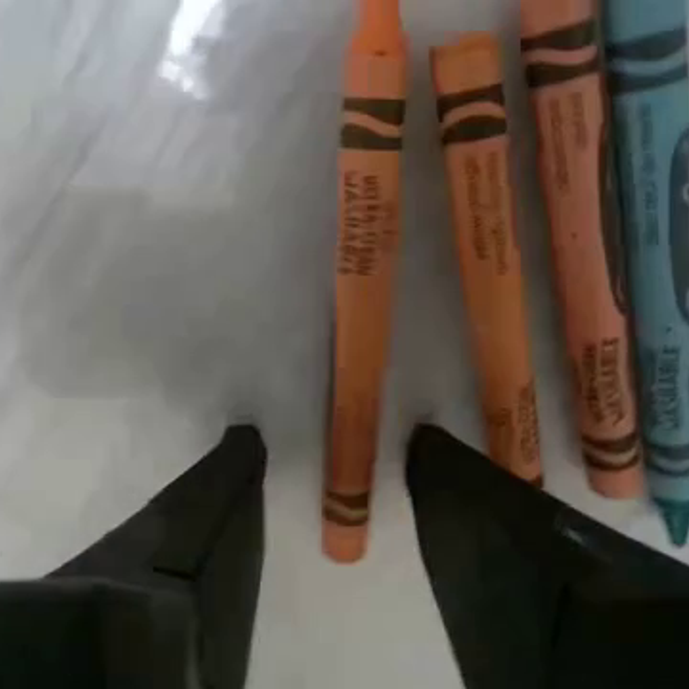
Input: how to center the jaws on the orange wax crayon near column 362, row 288? left or right, up or down, how much
Output: The move is 1 millimeter right and 35 millimeters up.
